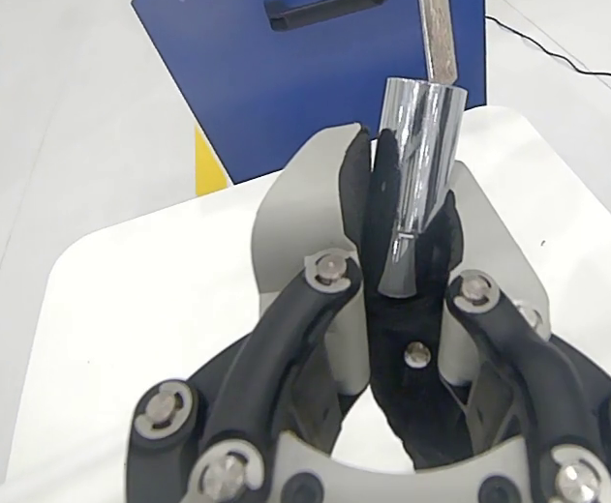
* **sensor-to-spot at (536, 405) distance:** 0.068 metres
* **3D distance between the spot at (155, 262) and the spot at (536, 405):** 0.536 metres
* **camera-to-spot at (156, 136) distance:** 1.776 metres
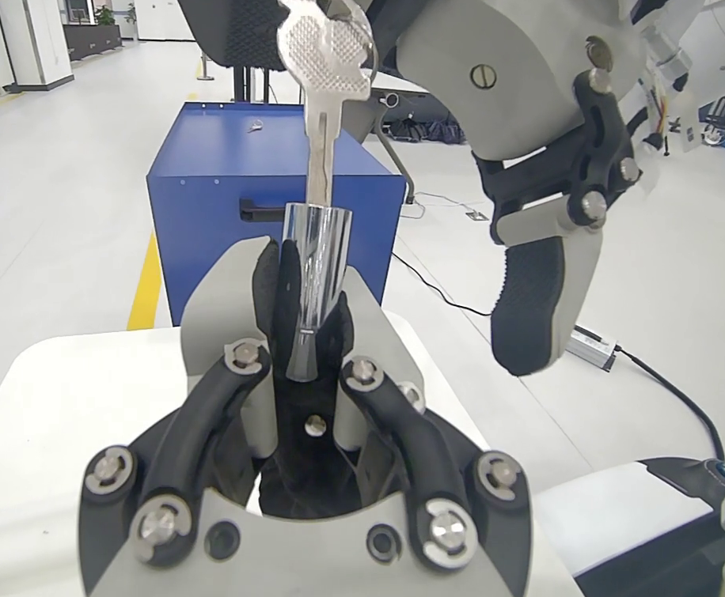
* **sensor-to-spot at (608, 459) distance:** 1.281 metres
* **3D distance between the spot at (35, 56) and the spot at (160, 39):** 2.514 metres
* **camera-to-spot at (28, 128) distance:** 3.001 metres
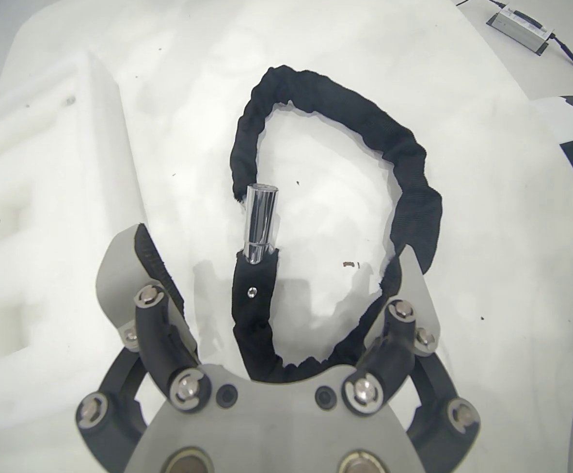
* **sensor-to-spot at (425, 236) distance:** 0.151 metres
* **3D distance between the spot at (425, 236) and the spot at (364, 242):** 0.040 metres
* **camera-to-spot at (336, 357) distance:** 0.142 metres
